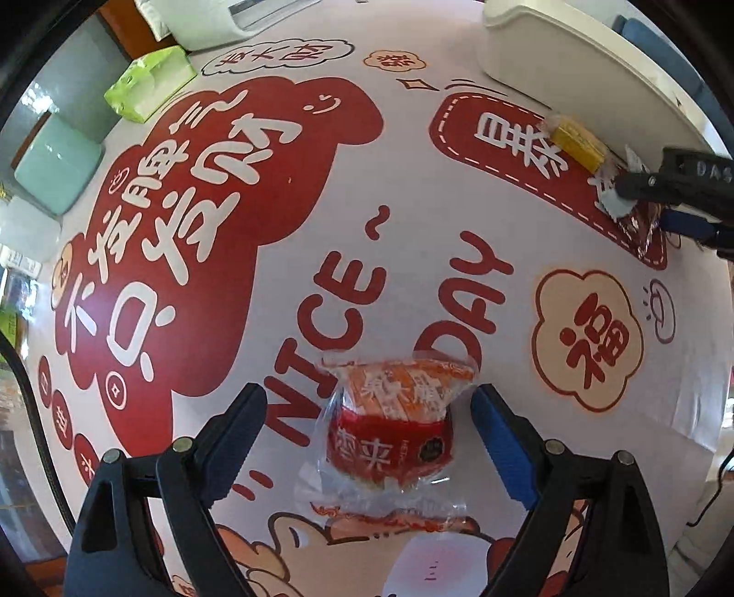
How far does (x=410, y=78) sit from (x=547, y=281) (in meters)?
0.188

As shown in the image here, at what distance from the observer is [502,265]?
128 millimetres

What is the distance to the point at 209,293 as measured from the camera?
0.456 feet

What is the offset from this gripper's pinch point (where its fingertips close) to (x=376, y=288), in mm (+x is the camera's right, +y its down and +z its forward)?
(6, -46, 1)

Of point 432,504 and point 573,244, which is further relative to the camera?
point 573,244

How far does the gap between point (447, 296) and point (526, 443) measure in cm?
7.5

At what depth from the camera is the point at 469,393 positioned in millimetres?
116

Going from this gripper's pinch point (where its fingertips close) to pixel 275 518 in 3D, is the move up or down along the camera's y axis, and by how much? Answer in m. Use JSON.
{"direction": "down", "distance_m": 0.069}

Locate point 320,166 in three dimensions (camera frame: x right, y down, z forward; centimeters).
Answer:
(-2.7, -8.7, 15.1)

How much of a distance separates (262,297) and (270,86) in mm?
204

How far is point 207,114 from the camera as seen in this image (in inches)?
7.23

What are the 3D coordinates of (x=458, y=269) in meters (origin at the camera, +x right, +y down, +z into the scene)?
(0.045, -0.020, 0.130)

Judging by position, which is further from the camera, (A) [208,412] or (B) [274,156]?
(B) [274,156]

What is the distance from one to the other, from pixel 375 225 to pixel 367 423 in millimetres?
95

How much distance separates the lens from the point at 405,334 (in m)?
0.125

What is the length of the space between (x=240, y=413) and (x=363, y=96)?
0.706 feet

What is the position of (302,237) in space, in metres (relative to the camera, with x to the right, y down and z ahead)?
(-0.032, -0.038, 0.141)

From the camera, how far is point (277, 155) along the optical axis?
157 mm

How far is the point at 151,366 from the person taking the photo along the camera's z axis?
133mm

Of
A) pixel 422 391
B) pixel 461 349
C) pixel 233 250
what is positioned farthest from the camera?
pixel 233 250

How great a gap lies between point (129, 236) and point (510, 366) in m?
0.271

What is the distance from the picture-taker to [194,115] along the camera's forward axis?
0.187 meters

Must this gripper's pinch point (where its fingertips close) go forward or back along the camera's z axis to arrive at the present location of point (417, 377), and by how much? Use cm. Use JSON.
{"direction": "back", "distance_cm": 3.5}

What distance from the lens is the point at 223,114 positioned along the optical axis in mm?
179

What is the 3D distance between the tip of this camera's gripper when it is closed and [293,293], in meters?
0.056

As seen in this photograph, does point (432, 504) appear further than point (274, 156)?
No

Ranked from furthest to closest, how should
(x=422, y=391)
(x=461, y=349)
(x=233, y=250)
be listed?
(x=233, y=250) > (x=461, y=349) > (x=422, y=391)
